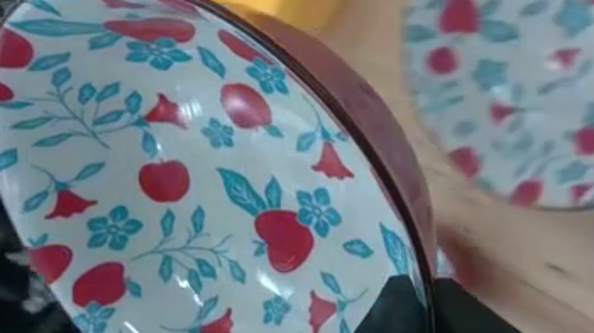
Please report the distance between the lens and the bowl near 281,239. Report lengths in millimeters. Number only. 158
For this image, is the camera closer to the spot at pixel 461,308 or not, when compared with the spot at pixel 165,180? yes
ok so the spot at pixel 420,218 and the spot at pixel 359,283, which one is further away from the camera in this shot spot at pixel 359,283
Along the viewing direction, how far away is the spot at pixel 539,305 in millimeters? Number only. 317
Measure how far the spot at pixel 539,305 and the bowl near 281,239 are from each other. Report lengths in millimeters. Number only. 229
Can you tell me whether the spot at pixel 401,196 or the spot at pixel 212,320 is closer to the camera? spot at pixel 401,196
Find the real distance, not the image one, between the spot at pixel 401,196 and the spot at pixel 165,180. Report lengths in millimeters. Number only. 91
